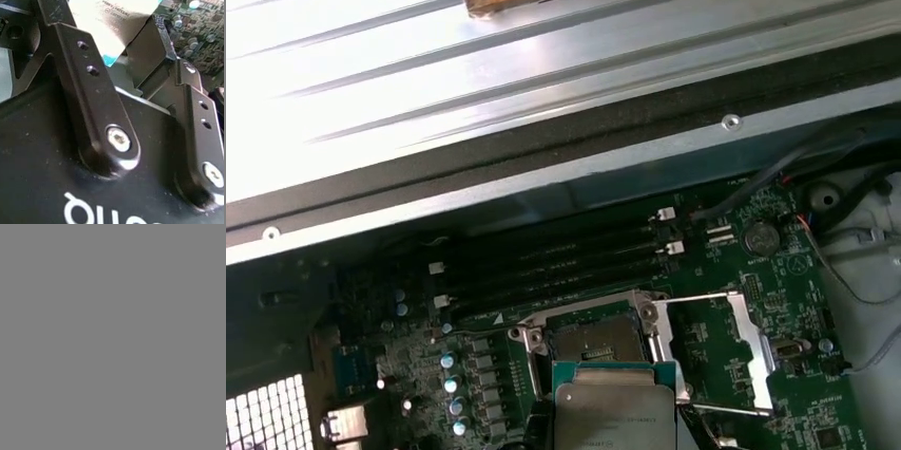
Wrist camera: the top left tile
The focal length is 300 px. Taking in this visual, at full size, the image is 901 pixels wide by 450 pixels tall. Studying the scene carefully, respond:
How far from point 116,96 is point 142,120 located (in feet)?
0.04

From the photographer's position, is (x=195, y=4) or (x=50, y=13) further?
(x=195, y=4)

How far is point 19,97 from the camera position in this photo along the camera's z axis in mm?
66

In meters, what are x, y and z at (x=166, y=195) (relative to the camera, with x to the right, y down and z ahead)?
(0.012, 0.018, 0.068)

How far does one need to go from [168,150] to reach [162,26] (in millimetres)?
75

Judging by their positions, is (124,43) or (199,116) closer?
(199,116)

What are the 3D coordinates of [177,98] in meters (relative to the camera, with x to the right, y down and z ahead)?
(0.021, -0.004, 0.100)

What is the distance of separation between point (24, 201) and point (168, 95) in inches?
2.83

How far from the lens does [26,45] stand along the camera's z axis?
0.329ft

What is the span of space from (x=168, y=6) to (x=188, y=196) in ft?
0.70

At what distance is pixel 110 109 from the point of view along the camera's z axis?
68 millimetres

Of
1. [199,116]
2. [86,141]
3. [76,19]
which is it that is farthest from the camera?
[76,19]

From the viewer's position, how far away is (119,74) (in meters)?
0.28

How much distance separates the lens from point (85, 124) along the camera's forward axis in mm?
62

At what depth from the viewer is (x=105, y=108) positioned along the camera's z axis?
67 millimetres

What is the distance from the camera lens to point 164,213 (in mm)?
64

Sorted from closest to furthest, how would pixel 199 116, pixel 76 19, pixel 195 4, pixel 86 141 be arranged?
pixel 86 141 < pixel 199 116 < pixel 76 19 < pixel 195 4

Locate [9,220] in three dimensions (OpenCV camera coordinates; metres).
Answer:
(-0.016, 0.017, 0.046)

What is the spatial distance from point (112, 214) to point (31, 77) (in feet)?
0.17

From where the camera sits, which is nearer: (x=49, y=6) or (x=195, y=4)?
(x=49, y=6)

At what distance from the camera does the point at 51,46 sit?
8.0 cm

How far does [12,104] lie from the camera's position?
0.06m

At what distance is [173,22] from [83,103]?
22.4 centimetres
